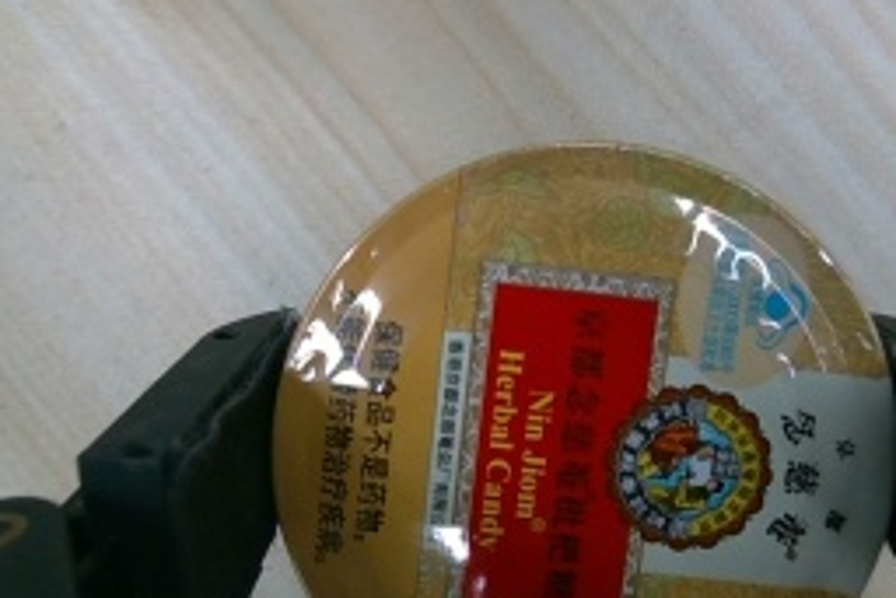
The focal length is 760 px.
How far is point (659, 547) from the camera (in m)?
0.070
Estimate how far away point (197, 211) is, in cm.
12.6
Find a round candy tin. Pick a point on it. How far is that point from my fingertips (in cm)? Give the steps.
Where the fingertips would meet: at (566, 355), depth ≈ 11.2 cm
Round candy tin: at (586, 407), depth ≈ 6.9 cm
Ahead = object depth − fingertip depth = 6.9 − 11.2 = -4.3 cm
Right of the fingertips ≈ -0.2 cm
Down from the fingertips ≈ 0.2 cm
Total distance = √(ahead² + right² + down²) = √((-4.3)² + (-0.2)² + 0.2²) = 4.3 cm
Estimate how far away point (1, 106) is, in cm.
12.7
